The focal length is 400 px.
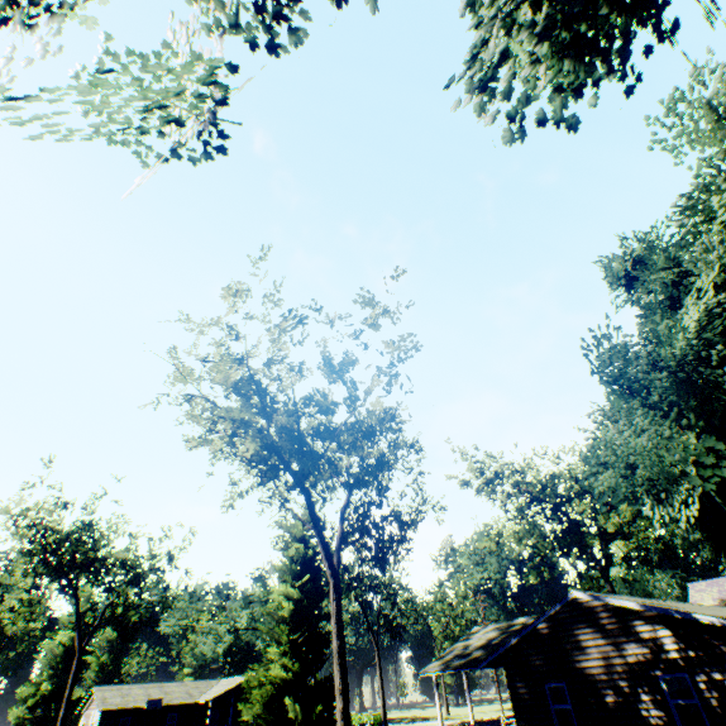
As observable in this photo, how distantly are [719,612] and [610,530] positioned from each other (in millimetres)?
16691

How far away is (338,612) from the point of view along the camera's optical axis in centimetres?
1885

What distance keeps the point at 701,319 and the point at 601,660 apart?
1507cm

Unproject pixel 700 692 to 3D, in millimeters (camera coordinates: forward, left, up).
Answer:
(13793, -11941, -11675)

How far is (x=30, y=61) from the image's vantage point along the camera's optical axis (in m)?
6.85

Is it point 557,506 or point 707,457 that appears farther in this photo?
point 557,506

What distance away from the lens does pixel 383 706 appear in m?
48.4

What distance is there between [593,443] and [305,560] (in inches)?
888

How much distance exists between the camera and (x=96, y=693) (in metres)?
47.4

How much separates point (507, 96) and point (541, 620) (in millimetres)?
20962

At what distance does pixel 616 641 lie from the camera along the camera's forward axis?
640 inches

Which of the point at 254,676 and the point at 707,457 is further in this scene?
the point at 254,676

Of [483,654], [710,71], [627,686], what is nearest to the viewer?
[627,686]

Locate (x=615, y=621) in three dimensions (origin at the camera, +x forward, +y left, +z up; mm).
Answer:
(16541, -10621, -10888)

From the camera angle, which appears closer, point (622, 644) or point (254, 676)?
point (622, 644)

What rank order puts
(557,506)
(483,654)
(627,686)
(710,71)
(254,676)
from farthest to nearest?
1. (557,506)
2. (254,676)
3. (483,654)
4. (710,71)
5. (627,686)

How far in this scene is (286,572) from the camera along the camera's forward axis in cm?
3088

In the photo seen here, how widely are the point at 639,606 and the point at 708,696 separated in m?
3.01

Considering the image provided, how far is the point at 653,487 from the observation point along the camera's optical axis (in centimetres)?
2172

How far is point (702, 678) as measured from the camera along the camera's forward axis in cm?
1387

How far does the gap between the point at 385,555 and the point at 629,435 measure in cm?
1519

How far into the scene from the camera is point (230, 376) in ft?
69.3

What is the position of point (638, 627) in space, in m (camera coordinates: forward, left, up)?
(15.85, -11.12, -10.71)
